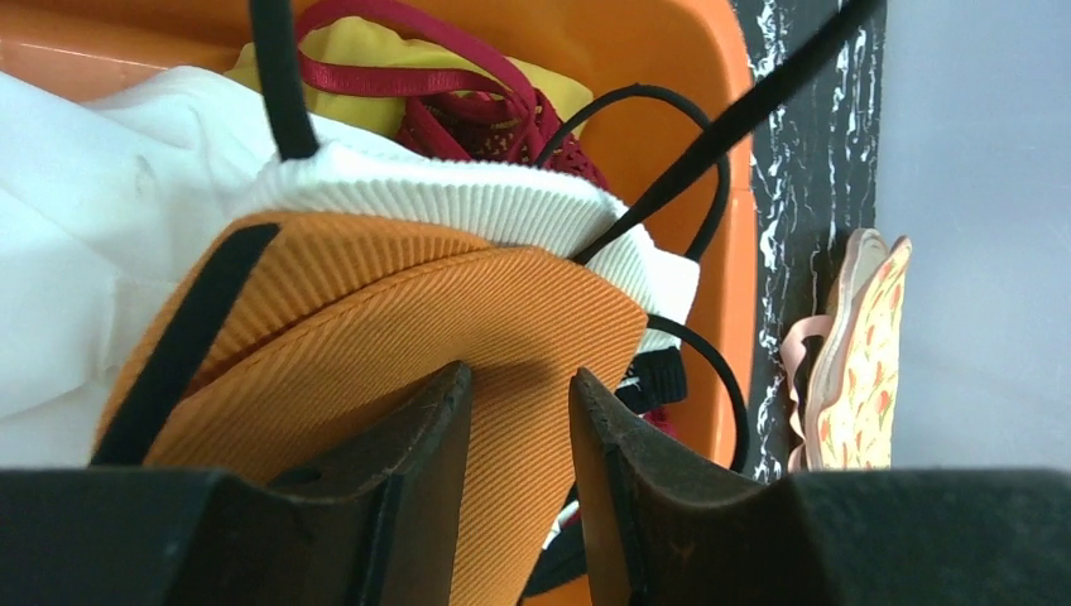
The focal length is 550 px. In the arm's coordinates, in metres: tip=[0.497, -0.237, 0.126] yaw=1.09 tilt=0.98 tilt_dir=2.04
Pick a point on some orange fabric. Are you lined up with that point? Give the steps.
Orange fabric: at (380, 297)
Spot straight below the gripper: (517, 373)
Gap right in the image ≈ -0.048 m
Gap up in the image ≈ 0.026 m
Image right, in the arm's axes = (cos(yaw), sin(yaw)) = (cos(1.09), sin(1.09)) = (0.462, 0.887)
Image up, in the arm's axes = (-sin(yaw), cos(yaw)) = (-0.887, 0.462)
Move = gap right · image right + gap up · image up = -0.048 · (0.462, 0.887) + 0.026 · (-0.887, 0.462) = (-0.045, -0.031) m
New position = tip + move = (0.497, -0.237) + (-0.045, -0.031) = (0.452, -0.268) m
Distance to move = √((-0.045)² + (-0.031)²) = 0.055 m
Lined up (within 0.02 m)? 0.055 ≥ 0.02, so no
